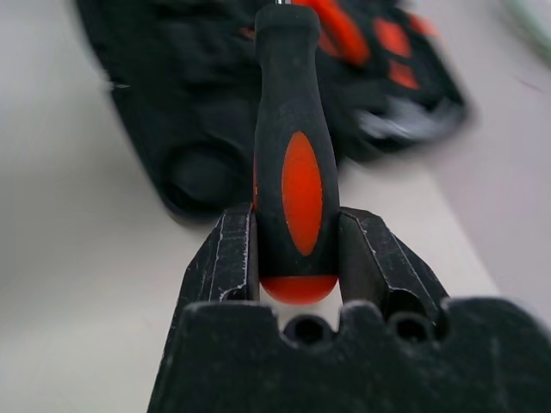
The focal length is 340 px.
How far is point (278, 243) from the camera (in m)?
0.092
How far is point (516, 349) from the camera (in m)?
0.054
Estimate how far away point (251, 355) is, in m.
0.054
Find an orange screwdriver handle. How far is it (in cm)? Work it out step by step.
Location: (295, 168)
Edges: (255, 154), (333, 154)
Apparent size = 333 - 255 = 78 px
Physical size ≈ 2.3 cm
Depth = focal length × physical size / apparent size = 340 × 2.3 / 78 = 10.0 cm
